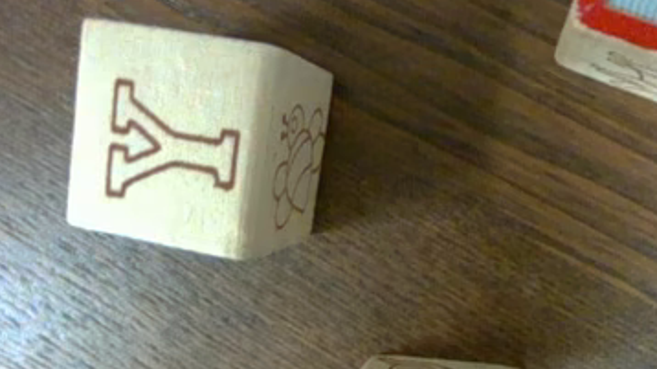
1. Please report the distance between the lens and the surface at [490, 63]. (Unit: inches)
4.1 inches
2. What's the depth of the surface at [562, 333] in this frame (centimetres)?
10.2 centimetres
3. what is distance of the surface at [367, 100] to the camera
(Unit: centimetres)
11.2 centimetres
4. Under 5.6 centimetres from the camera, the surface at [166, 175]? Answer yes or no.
no
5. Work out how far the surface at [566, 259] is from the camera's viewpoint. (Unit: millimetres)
101 millimetres
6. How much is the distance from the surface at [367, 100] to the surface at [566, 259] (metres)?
0.046 metres
